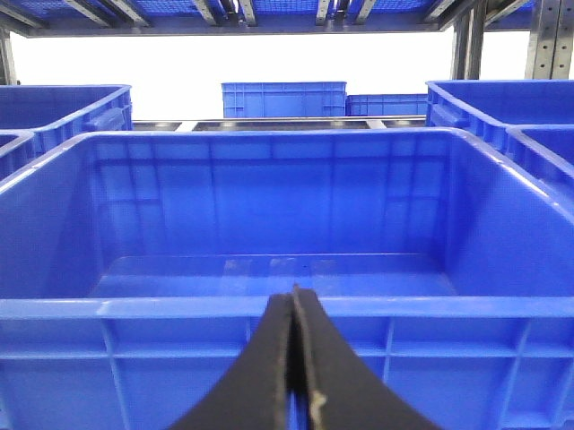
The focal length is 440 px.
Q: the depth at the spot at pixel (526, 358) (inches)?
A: 8.5
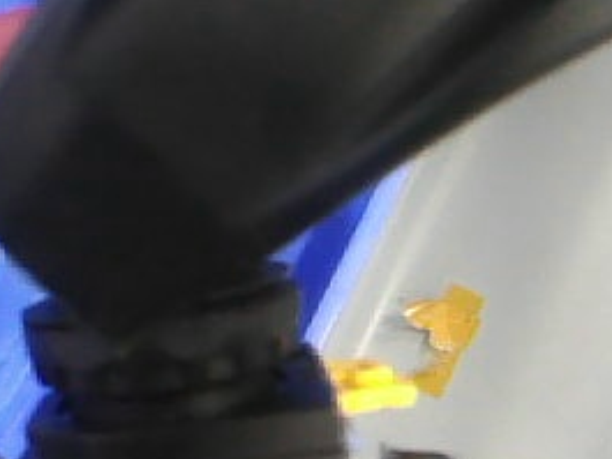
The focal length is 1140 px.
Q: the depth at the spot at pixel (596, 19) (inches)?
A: 4.2
